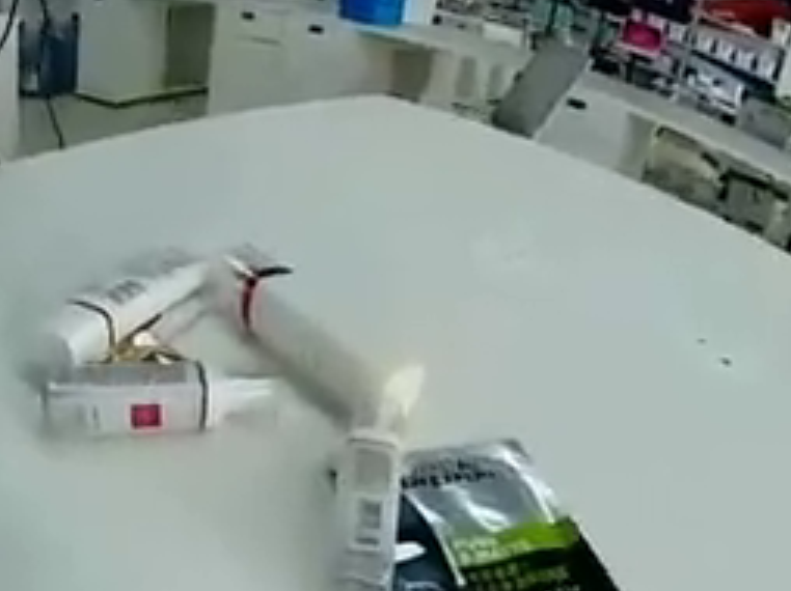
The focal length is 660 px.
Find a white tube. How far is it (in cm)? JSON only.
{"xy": [104, 396], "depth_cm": 30.6}
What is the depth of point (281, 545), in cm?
28.3
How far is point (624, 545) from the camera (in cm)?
30.7
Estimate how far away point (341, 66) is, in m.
2.548
